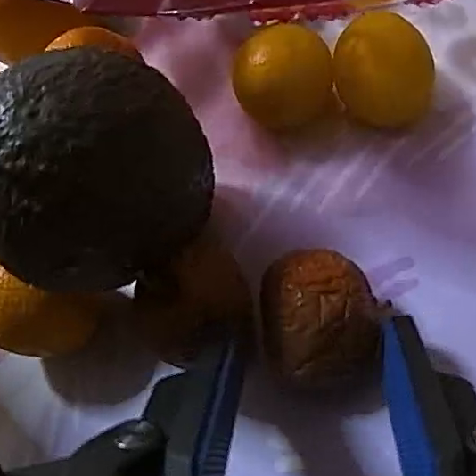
(1) Moving from the dark avocado to the brown wrinkled fruit seen at <319, 333>, does the horizontal pixel coordinate increase?
Solution: yes
(2) Suppose someone at the camera is told the brown wrinkled fruit seen at <319, 333> is rightward of the dark avocado. Were they told the truth?
Solution: yes
(3) If you swept your eyes up from the bottom edge of the picture, which of the dark avocado or the brown wrinkled fruit seen at <319, 333> would you come to first?
Solution: the brown wrinkled fruit
